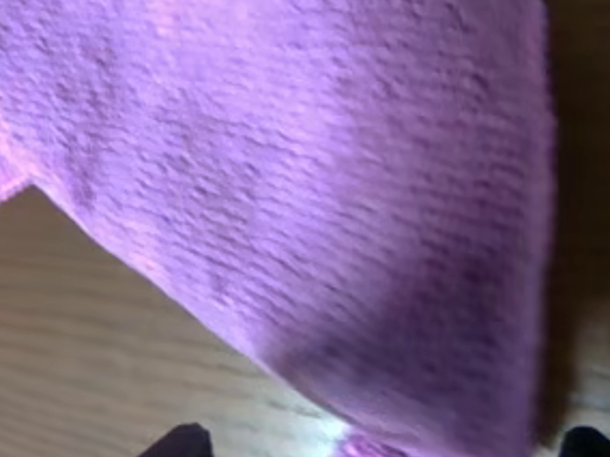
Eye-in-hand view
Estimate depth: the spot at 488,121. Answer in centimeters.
9.9 cm
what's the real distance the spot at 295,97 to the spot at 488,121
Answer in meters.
0.031 m
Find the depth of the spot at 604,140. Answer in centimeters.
10.6 cm
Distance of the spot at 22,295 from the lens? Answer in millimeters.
182 mm
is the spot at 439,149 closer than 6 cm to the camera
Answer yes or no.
no
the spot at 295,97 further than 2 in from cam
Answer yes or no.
yes
